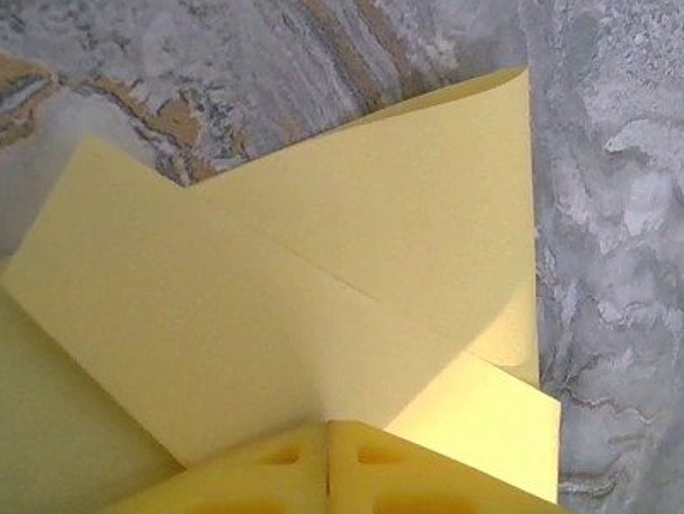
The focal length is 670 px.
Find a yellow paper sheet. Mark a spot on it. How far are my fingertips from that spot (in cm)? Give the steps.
Where the fingertips would meet: at (321, 459), depth ≈ 9.3 cm
Yellow paper sheet: at (226, 342), depth ≈ 7.8 cm
Forward = object depth − fingertip depth = 7.8 − 9.3 = -1.5 cm
Right of the fingertips ≈ -1.1 cm
Down from the fingertips ≈ -1.9 cm
Total distance = √(forward² + right² + down²) = √((-1.5)² + (-1.1)² + (-1.9)²) = 2.7 cm
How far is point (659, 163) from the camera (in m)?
0.155
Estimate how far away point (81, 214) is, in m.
0.066
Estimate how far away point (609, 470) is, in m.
0.164
